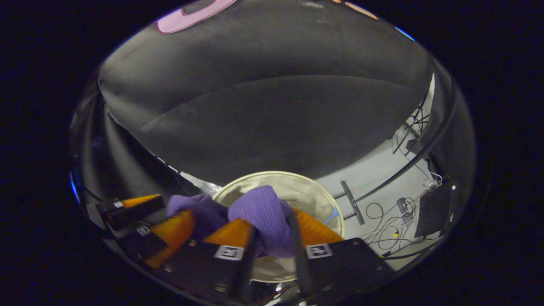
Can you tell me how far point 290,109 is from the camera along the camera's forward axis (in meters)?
0.372

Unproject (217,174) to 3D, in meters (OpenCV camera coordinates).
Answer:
(-0.252, 0.094, 0.575)

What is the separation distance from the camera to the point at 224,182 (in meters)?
0.637

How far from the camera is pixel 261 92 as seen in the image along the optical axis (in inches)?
12.67

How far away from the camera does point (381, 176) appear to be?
613 millimetres

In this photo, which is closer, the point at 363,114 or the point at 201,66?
the point at 201,66

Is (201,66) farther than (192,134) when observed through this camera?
No

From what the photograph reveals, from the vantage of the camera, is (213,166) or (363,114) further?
(213,166)

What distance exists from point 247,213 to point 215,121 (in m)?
0.339

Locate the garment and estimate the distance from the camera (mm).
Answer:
(261, 210), 124 mm

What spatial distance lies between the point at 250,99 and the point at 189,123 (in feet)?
0.676

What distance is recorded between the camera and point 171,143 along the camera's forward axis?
1.275 feet

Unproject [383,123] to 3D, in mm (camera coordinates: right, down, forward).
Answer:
(487, -161, 430)

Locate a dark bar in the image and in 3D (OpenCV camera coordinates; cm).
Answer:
[352, 208], at (42.8, 32.0, 59.3)

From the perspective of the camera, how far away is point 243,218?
4.93 inches

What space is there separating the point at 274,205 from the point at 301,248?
6.2cm

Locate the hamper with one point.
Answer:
(272, 173)

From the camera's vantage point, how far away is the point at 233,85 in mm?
293

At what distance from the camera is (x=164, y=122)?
1.052 ft

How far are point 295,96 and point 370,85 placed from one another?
26.7 cm
